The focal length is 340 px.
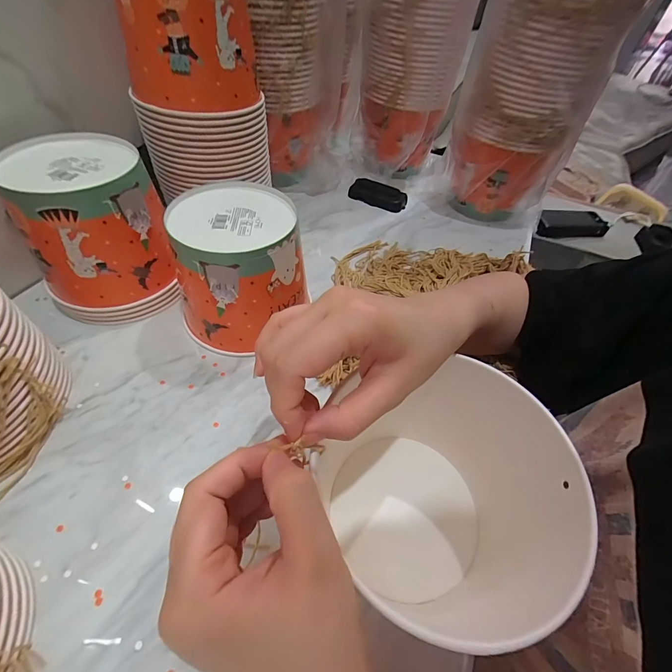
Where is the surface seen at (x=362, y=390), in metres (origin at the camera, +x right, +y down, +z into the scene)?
(0.015, 0.031, 0.194)

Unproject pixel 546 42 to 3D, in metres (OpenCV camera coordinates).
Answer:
(0.263, -0.367, 0.424)

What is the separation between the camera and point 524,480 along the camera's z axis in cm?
24.8

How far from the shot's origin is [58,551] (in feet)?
0.902

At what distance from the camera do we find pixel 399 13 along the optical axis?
1.687ft

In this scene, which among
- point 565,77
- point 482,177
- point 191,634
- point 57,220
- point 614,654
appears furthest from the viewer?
point 482,177

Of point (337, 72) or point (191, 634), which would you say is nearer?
point (191, 634)

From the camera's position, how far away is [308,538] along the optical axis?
0.478 ft

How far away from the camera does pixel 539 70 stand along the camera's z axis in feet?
1.463

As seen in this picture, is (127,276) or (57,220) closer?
(57,220)

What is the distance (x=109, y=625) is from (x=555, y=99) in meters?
0.731

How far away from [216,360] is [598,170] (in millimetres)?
1711

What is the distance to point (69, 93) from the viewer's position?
0.400 metres

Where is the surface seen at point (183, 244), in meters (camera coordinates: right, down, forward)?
(-0.140, -0.083, 0.317)

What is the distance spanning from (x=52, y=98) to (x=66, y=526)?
45.5 cm

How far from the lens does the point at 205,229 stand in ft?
1.127

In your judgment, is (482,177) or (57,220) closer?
(57,220)

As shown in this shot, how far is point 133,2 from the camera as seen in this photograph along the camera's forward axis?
34.8 centimetres

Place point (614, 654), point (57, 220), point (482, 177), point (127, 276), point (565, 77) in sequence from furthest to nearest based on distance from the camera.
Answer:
point (482, 177)
point (565, 77)
point (127, 276)
point (57, 220)
point (614, 654)

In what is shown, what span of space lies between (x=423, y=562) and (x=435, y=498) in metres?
0.052

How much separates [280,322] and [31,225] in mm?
297

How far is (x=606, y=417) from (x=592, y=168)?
1573mm

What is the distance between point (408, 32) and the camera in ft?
1.718
